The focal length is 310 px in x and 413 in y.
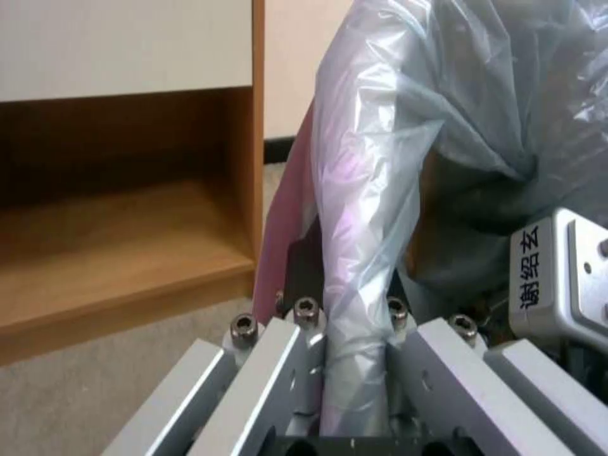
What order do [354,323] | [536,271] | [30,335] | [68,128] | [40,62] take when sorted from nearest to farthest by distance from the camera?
[354,323]
[536,271]
[40,62]
[30,335]
[68,128]

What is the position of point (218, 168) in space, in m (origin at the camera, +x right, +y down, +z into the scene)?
(-0.172, -0.087, 0.618)

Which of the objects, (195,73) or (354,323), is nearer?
(354,323)

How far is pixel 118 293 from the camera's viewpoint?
419 mm

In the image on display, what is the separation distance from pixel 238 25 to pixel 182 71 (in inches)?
2.59

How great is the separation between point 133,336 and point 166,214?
15.4 cm

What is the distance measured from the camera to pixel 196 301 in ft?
1.577

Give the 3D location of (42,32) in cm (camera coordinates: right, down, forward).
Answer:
(-21.6, -12.0, 25.2)

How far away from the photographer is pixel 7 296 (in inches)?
15.59

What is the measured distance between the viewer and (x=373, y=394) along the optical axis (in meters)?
0.091

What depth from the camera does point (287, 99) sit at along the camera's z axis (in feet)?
2.431

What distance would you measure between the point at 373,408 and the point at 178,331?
0.438 m

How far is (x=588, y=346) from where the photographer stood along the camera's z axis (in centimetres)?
11.7

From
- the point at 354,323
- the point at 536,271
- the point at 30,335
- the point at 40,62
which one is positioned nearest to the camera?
the point at 354,323

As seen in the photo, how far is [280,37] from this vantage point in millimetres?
665

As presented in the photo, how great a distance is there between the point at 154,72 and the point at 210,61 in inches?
2.15

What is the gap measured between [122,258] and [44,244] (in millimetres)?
117

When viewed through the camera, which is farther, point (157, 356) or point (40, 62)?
point (157, 356)

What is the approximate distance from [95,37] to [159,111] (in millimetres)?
350

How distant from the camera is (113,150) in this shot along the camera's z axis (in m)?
0.601

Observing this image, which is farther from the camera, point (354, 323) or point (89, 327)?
point (89, 327)

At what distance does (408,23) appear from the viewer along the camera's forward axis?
11.0 cm

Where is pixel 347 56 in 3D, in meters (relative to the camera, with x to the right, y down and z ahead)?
(0.015, -0.046, 0.112)
